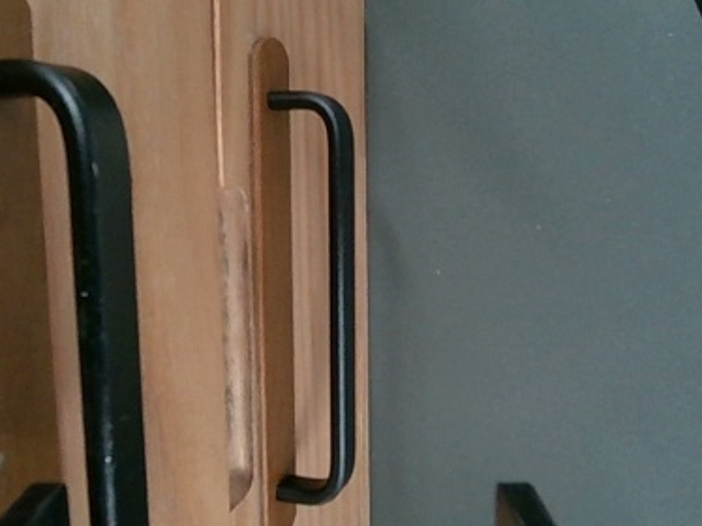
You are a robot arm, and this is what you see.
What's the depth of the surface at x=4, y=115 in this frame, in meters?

Approx. 0.154 m

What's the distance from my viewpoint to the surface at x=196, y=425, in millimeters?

Approx. 245 mm

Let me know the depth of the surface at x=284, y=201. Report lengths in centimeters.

Approx. 30.3 cm

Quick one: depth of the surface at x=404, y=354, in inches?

Approx. 16.9 in

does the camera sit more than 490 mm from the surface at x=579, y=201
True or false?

False

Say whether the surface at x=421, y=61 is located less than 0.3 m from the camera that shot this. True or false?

False

